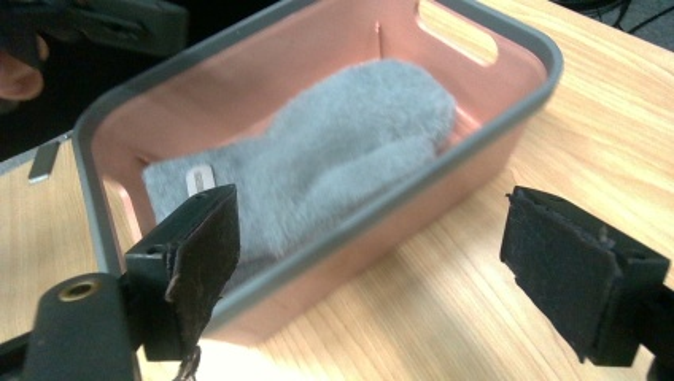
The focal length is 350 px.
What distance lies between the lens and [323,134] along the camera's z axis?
208 mm

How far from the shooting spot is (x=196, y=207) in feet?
0.264

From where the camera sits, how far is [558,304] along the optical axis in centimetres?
7.5

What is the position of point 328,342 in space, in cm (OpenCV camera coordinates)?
(-0.5, 9.4, 21.2)

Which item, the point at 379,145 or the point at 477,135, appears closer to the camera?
the point at 477,135

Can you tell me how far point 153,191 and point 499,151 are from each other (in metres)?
0.211

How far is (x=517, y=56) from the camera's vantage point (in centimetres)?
21.5

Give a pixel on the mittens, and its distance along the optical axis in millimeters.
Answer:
[333,159], 206 millimeters

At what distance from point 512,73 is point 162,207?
0.233 meters

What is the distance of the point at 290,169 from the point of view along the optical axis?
7.92 inches

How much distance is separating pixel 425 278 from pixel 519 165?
11.3 cm

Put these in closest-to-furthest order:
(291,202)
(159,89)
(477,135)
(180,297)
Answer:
1. (180,297)
2. (477,135)
3. (291,202)
4. (159,89)

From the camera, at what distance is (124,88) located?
0.811 ft

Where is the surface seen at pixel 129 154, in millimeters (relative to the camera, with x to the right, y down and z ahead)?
(-157, -27, 261)

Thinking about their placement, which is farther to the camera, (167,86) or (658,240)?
(167,86)

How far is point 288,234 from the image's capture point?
7.44 inches

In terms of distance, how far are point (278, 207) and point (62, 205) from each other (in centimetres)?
24.2

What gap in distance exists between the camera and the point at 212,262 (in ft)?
0.260

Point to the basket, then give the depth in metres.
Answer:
(509, 119), 0.172 metres
